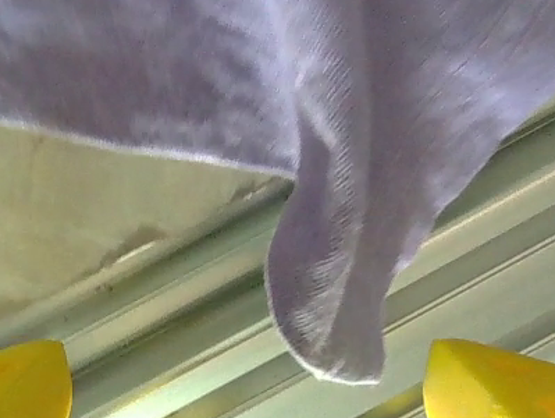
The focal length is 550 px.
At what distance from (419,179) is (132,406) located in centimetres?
8.1

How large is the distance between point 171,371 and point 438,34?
0.091m

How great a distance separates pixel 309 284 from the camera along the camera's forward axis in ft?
0.347

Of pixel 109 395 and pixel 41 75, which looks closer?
pixel 41 75

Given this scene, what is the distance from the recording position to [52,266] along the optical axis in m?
0.106

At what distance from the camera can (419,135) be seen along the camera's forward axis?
0.114m

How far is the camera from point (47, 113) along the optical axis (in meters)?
0.094

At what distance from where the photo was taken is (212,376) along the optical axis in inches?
5.01

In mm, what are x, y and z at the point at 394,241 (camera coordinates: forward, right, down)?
(119, 25, 7)

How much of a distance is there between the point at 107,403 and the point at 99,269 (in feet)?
0.112

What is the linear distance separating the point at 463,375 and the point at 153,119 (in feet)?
0.217

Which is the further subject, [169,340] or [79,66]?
[169,340]

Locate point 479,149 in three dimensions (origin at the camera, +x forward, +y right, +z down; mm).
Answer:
(118, 43, -13)

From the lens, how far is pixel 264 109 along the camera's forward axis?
104 millimetres

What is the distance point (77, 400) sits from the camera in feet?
0.398

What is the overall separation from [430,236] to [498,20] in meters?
0.048

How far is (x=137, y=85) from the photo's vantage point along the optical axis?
96 mm

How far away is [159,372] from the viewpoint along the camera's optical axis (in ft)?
0.405

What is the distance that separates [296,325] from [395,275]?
0.029 metres

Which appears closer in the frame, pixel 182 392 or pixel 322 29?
pixel 322 29

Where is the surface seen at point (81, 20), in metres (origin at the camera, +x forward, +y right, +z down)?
(0.089, -0.033, -0.032)
